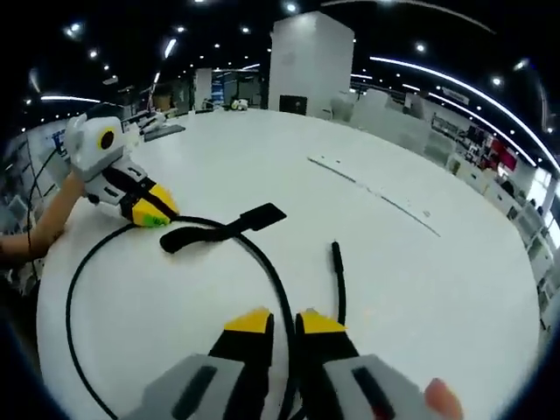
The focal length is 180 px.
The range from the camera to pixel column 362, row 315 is 11.9 cm.
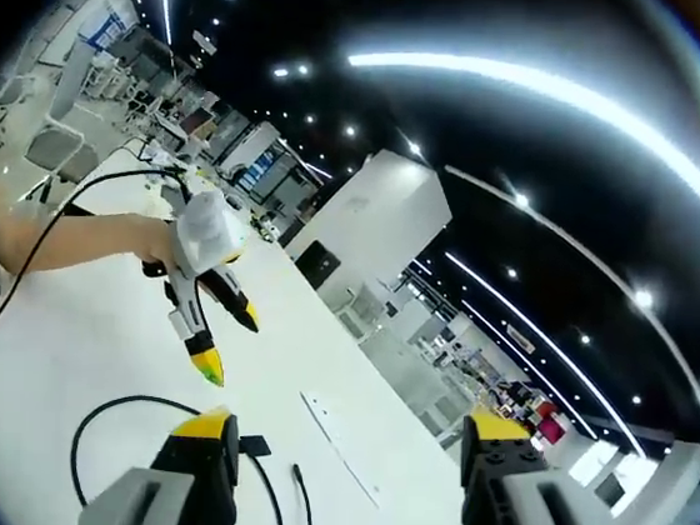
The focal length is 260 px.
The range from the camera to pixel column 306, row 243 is 338.0 cm.
